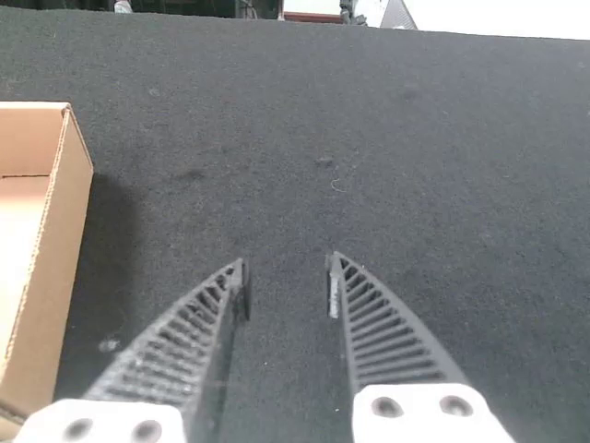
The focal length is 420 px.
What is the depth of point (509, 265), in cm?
23.8
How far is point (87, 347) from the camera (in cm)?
19.2
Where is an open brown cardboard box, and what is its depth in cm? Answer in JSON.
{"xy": [46, 295], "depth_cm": 17.2}
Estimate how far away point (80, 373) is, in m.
0.185
